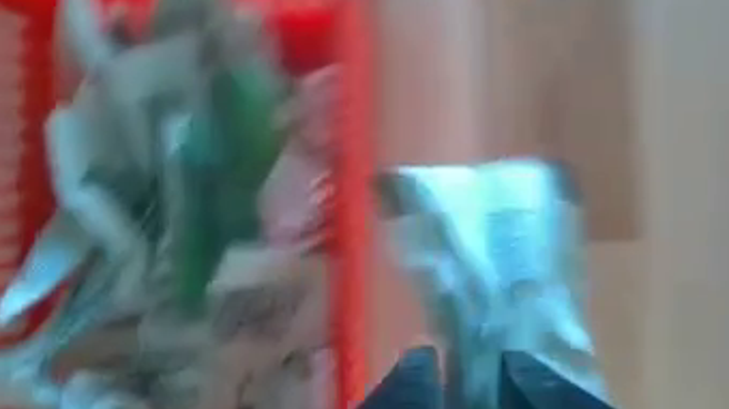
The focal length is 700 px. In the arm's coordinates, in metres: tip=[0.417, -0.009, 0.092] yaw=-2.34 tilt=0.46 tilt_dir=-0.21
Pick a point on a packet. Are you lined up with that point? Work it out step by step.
Packet: at (481, 221)
Spot straight below the gripper: (531, 332)
Error right in the picture ≈ -0.002 m
Error up in the picture ≈ 0.026 m
Picture right, in the arm's axes = (cos(yaw), sin(yaw)) = (cos(-2.34), sin(-2.34)) = (-0.696, -0.718)
Picture up, in the arm's axes = (-sin(yaw), cos(yaw)) = (0.718, -0.696)
Move = error right * picture right + error up * picture up = -0.002 * (-0.696, -0.718) + 0.026 * (0.718, -0.696) = (0.020, -0.017) m
Goal = tip + move = (0.417, -0.009) + (0.020, -0.017) = (0.437, -0.026) m
Distance to move = sqrt(0.020^2 + (-0.017)^2) = 0.026 m
Lined up (within 0.02 m)? 0.026 >= 0.02, so no
